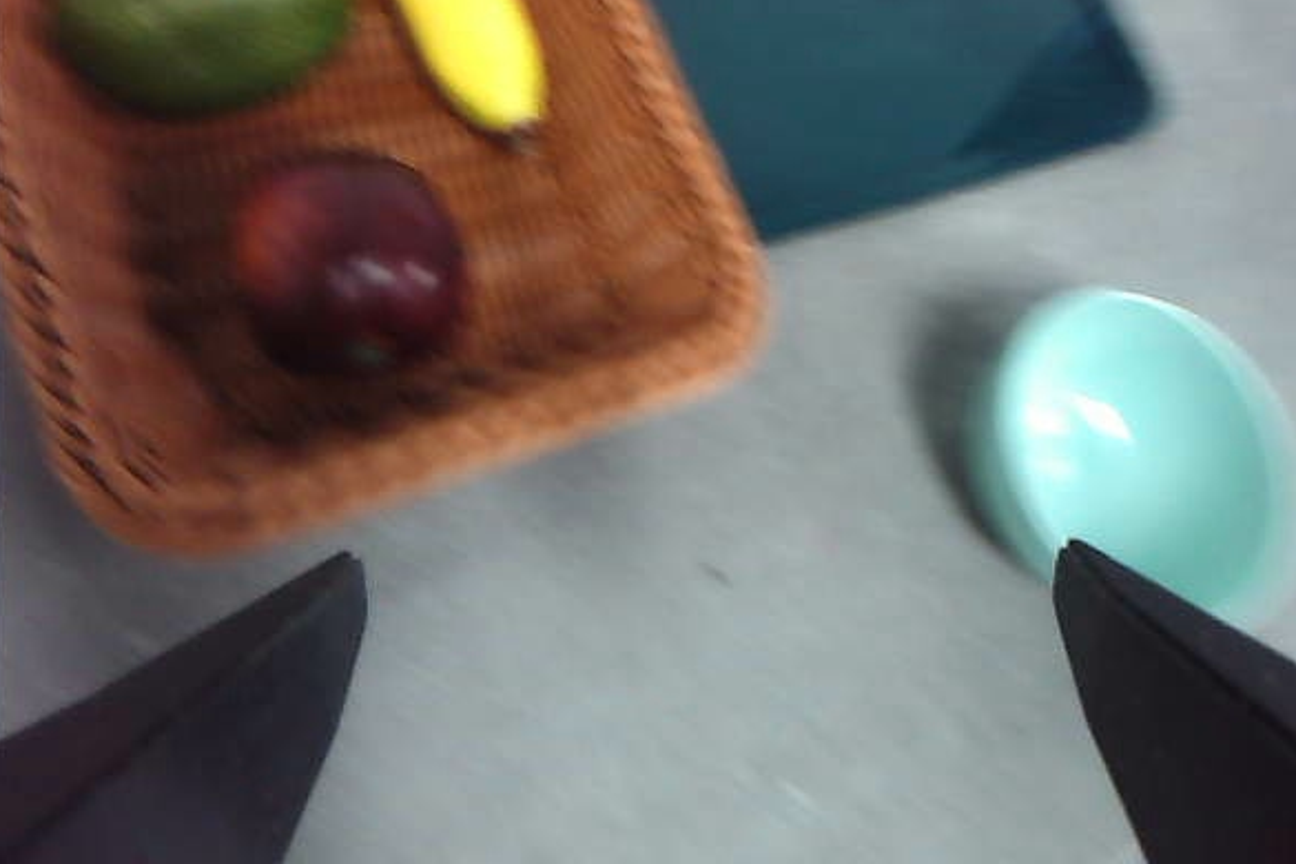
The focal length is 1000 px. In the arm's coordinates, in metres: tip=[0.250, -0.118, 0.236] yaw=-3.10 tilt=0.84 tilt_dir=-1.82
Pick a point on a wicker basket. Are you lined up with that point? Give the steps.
Wicker basket: at (656, 344)
Where the gripper would land if it went straight down: (507, 711)
Error right in the picture ≈ 0.029 m
Error up in the picture ≈ 0.102 m
Picture right, in the arm's axes = (cos(yaw), sin(yaw)) = (cos(-3.10), sin(-3.10)) = (-0.999, -0.042)
Picture up, in the arm's axes = (-sin(yaw), cos(yaw)) = (0.042, -0.999)
Move = error right × picture right + error up × picture up = 0.029 × (-0.999, -0.042) + 0.102 × (0.042, -0.999) = (-0.025, -0.103) m
Target = tip + move = (0.250, -0.118) + (-0.025, -0.103) = (0.225, -0.221) m
Distance to move = √((-0.025)² + (-0.103)²) = 0.106 m
Lined up (within 0.02 m)? 0.106 ≥ 0.02, so no
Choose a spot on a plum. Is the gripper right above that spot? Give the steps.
Plum: at (348, 264)
Where the gripper would land if it went straight down: (507, 711)
Error right in the picture ≈ -0.061 m
Error up in the picture ≈ 0.107 m
Picture right, in the arm's axes = (cos(yaw), sin(yaw)) = (cos(-3.10), sin(-3.10)) = (-0.999, -0.042)
Picture up, in the arm's axes = (-sin(yaw), cos(yaw)) = (0.042, -0.999)
Move = error right × picture right + error up × picture up = -0.061 × (-0.999, -0.042) + 0.107 × (0.042, -0.999) = (0.065, -0.104) m
Target = tip + move = (0.250, -0.118) + (0.065, -0.104) = (0.315, -0.222) m
Distance to move = √(0.065² + (-0.104)²) = 0.123 m
Lined up (within 0.02 m)? 0.123 ≥ 0.02, so no
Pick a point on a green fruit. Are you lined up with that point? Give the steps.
Green fruit: at (200, 5)
Where the gripper would land if it went straight down: (507, 711)
Error right in the picture ≈ -0.111 m
Error up in the picture ≈ 0.182 m
Picture right, in the arm's axes = (cos(yaw), sin(yaw)) = (cos(-3.10), sin(-3.10)) = (-0.999, -0.042)
Picture up, in the arm's axes = (-sin(yaw), cos(yaw)) = (0.042, -0.999)
Move = error right × picture right + error up × picture up = -0.111 × (-0.999, -0.042) + 0.182 × (0.042, -0.999) = (0.119, -0.177) m
Target = tip + move = (0.250, -0.118) + (0.119, -0.177) = (0.369, -0.295) m
Distance to move = √(0.119² + (-0.177)²) = 0.213 m
Lined up (within 0.02 m)? 0.213 ≥ 0.02, so no
